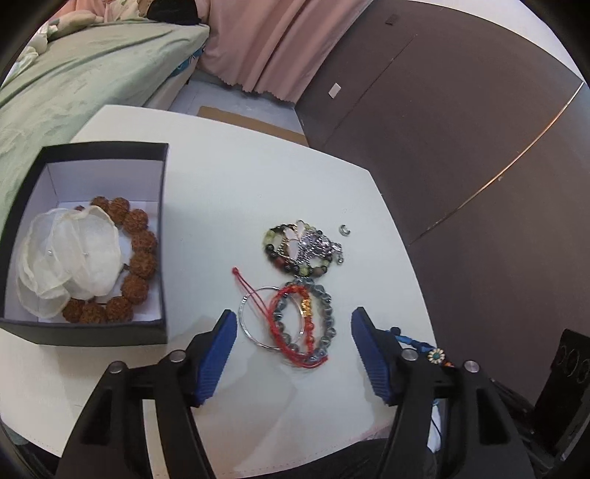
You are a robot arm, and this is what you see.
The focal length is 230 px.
<question>Which one's further back, the point at (267, 399) or the point at (445, 335)?</question>
<answer>The point at (445, 335)</answer>
<question>Which one is closer up, the point at (177, 167) or the point at (250, 398)?</question>
<answer>The point at (250, 398)</answer>
<question>Given 30 cm, is the point at (261, 341) nearer the camera than that? Yes or no?</question>
<answer>Yes</answer>
<question>At what distance from the camera does the point at (428, 329) appear?</question>
<answer>23.9 cm</answer>
<question>At what distance from the camera does the point at (413, 324) appear?</question>
<answer>23.1 cm</answer>
